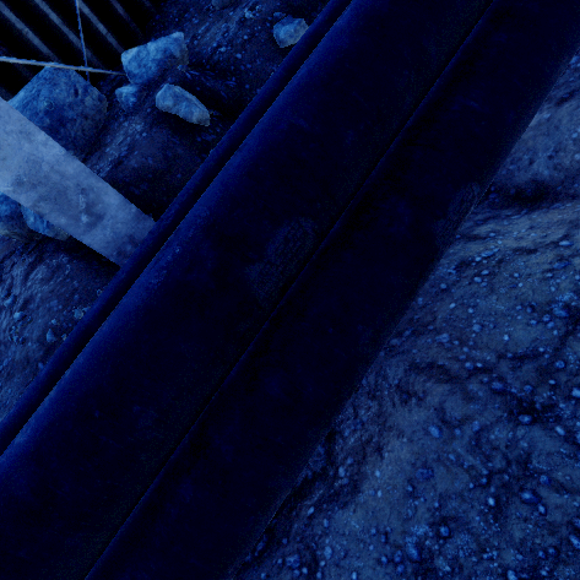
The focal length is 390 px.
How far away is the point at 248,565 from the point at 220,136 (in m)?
4.98

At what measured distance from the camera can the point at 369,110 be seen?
78.8 inches

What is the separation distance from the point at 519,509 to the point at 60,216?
4169 millimetres

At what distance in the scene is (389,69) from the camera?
6.62ft

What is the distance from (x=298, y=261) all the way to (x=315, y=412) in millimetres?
815

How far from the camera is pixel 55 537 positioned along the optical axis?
5.48ft

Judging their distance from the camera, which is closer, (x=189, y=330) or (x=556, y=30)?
(x=189, y=330)

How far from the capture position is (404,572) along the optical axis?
2.43 metres

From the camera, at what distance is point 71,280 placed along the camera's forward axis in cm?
479

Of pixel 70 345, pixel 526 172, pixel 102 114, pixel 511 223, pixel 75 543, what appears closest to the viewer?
pixel 75 543

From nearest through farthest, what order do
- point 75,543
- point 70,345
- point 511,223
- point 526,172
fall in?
point 75,543, point 70,345, point 511,223, point 526,172

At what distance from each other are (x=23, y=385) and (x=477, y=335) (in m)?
4.84

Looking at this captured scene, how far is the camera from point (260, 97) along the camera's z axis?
345 centimetres

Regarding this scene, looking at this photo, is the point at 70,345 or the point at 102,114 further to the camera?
the point at 102,114

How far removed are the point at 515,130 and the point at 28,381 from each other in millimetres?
5321

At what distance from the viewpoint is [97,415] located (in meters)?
1.71

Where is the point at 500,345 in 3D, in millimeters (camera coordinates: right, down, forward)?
(1540, 404, 2897)

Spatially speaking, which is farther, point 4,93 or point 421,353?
point 4,93

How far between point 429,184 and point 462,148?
30 centimetres

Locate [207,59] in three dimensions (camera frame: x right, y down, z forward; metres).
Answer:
(-1.30, -3.63, 6.14)

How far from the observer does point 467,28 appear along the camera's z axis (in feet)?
7.53

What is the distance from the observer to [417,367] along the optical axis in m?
2.96

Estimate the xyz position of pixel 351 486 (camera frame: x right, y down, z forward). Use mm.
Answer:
(435, 1404, 2822)
